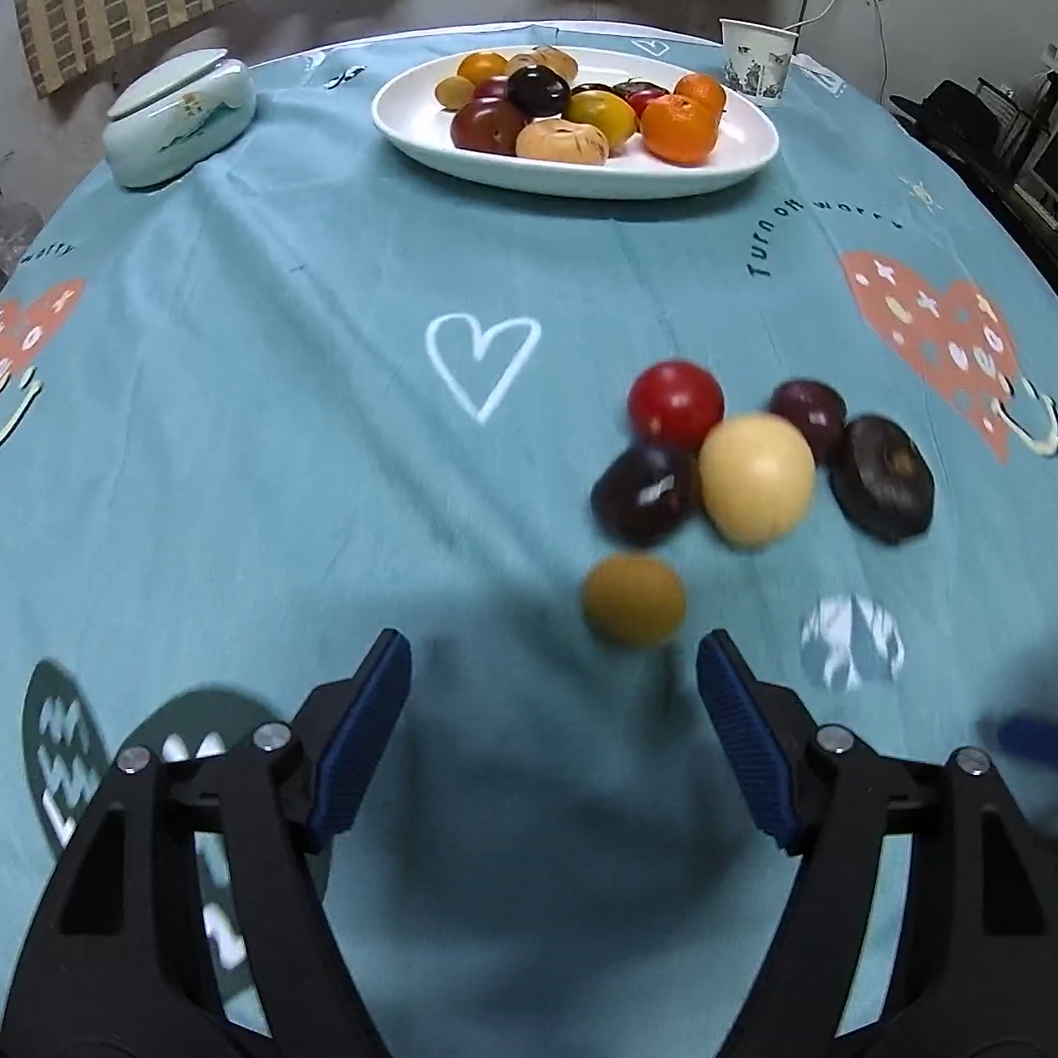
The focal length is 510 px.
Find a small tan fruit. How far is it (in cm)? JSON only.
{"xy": [635, 599], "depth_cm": 12.8}
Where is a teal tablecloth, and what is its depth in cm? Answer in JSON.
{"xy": [260, 473], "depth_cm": 15.3}
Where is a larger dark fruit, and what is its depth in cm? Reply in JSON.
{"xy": [882, 478], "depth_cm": 14.8}
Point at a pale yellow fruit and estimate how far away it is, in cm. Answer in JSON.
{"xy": [756, 479], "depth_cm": 13.4}
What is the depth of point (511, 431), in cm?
16.6
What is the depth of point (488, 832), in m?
0.114
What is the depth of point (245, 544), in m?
0.143
